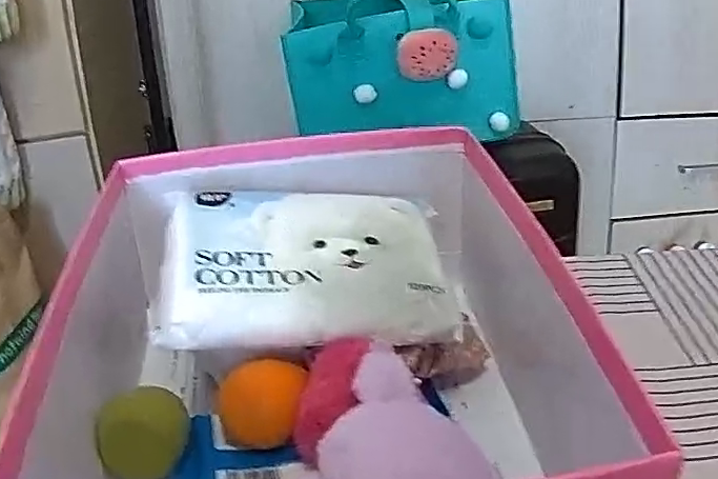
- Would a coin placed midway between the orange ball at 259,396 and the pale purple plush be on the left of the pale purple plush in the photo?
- Yes.
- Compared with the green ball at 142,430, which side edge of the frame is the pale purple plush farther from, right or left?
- Left.
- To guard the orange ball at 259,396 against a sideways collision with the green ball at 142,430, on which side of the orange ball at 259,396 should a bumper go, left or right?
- Left.
